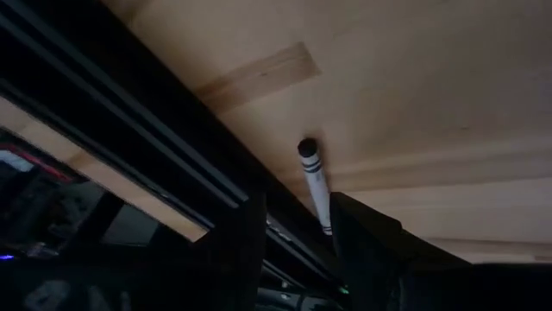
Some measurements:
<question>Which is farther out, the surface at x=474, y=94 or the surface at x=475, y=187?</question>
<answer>The surface at x=475, y=187.</answer>
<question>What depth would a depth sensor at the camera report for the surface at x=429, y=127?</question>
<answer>Roughly 94 mm from the viewpoint.</answer>
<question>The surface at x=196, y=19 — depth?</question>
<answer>About 86 mm from the camera.</answer>
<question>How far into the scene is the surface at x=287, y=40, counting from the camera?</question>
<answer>I'd say 83 mm.</answer>
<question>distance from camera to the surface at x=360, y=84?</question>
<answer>About 88 mm from the camera.</answer>
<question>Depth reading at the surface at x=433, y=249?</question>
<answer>It's about 63 mm away.</answer>
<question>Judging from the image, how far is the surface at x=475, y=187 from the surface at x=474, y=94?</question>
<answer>Close to 48 mm.</answer>
